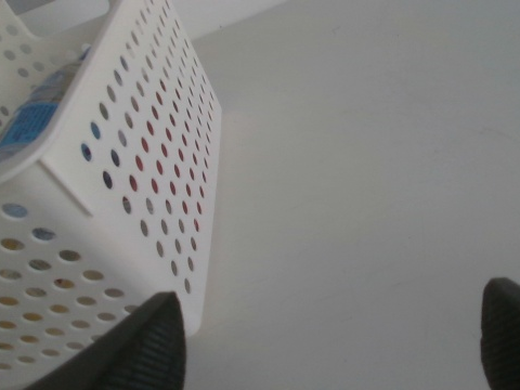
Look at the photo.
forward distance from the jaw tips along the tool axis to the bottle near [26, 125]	17.3 cm
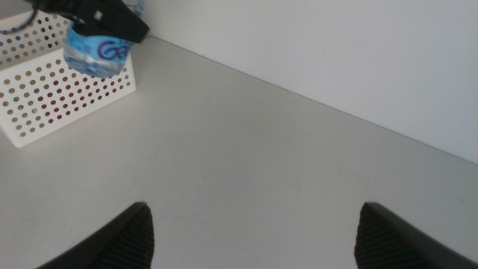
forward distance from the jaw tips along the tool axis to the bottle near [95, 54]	25.0 cm
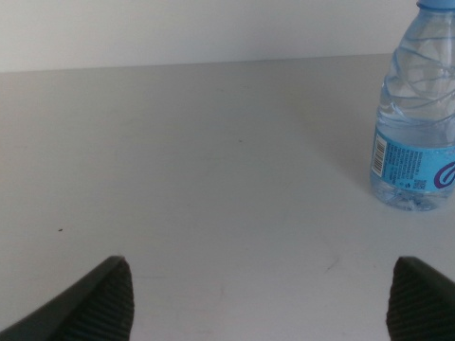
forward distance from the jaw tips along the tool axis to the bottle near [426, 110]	18.3 cm
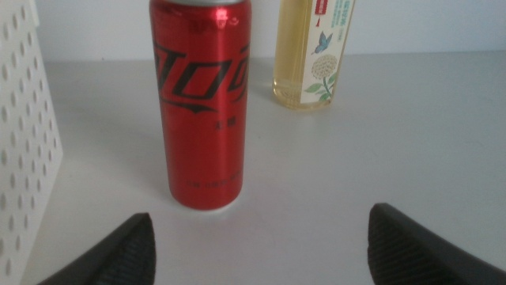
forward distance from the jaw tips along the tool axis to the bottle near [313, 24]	24.3 cm
